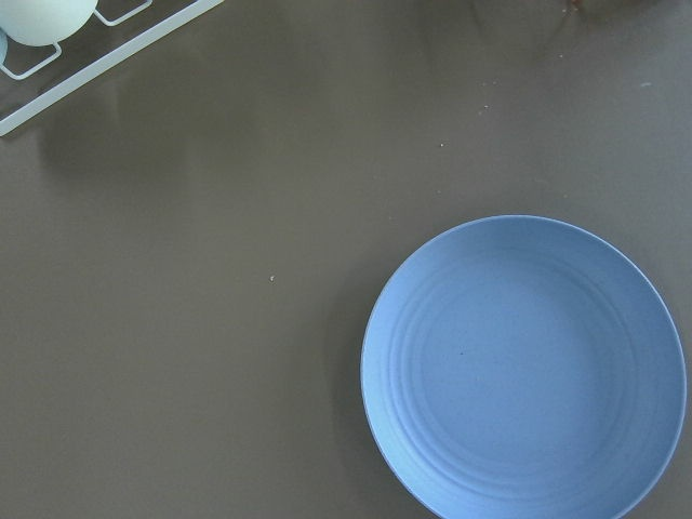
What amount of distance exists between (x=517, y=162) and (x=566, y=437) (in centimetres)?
21.2

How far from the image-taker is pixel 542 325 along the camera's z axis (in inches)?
15.01

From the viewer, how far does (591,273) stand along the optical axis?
37.6 centimetres

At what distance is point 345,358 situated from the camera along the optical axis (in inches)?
15.08

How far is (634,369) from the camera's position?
0.37 m

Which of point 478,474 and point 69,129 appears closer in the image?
point 478,474

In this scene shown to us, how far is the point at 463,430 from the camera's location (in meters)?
0.37

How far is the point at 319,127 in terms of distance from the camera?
0.41 metres

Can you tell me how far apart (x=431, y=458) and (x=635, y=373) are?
0.16 m

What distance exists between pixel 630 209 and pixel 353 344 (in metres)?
0.24

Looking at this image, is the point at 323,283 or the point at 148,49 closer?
the point at 323,283

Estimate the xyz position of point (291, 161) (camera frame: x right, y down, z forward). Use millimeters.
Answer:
(-45, -82, 407)

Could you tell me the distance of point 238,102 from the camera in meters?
0.42

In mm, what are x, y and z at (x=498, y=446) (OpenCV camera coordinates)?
(111, 134, 366)

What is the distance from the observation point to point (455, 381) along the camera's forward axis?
375 mm

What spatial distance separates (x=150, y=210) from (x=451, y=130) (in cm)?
25.1

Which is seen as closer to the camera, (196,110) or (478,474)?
(478,474)

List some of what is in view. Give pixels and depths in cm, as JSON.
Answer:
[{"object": "plate", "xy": [524, 368], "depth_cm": 37.7}]
